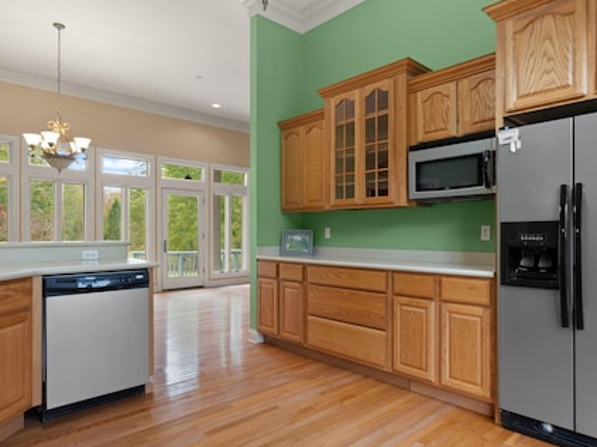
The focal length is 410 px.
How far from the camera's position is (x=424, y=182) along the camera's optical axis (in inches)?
122

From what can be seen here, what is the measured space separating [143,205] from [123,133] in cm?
132

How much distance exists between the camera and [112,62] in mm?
6273

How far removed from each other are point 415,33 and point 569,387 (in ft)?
10.3

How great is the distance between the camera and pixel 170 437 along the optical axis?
91.6 inches

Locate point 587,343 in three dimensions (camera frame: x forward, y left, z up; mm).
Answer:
(1945, -1474, -610)

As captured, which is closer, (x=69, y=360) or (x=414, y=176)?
(x=69, y=360)

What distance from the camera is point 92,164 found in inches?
289

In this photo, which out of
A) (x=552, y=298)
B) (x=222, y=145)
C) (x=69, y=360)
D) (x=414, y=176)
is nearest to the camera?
(x=552, y=298)

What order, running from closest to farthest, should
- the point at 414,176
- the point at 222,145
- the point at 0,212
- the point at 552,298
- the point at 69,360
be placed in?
the point at 552,298
the point at 69,360
the point at 414,176
the point at 0,212
the point at 222,145

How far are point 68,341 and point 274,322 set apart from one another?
187 cm

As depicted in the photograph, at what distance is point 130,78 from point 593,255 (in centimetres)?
691

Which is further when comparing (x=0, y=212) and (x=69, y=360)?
(x=0, y=212)

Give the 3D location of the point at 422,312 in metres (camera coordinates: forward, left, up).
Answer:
(2.76, -0.87, -0.62)

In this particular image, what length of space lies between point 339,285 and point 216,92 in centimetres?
527

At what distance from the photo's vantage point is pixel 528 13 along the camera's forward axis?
7.39ft

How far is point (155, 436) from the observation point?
7.70ft

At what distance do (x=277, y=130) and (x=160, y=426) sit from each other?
309 centimetres

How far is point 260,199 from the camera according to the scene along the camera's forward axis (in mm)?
4319

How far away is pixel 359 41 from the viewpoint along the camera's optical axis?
14.0 feet

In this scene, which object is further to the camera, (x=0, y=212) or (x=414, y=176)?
(x=0, y=212)

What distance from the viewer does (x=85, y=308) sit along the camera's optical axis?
8.69 feet

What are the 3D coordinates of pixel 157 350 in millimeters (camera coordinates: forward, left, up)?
(4110, 1376, -1258)
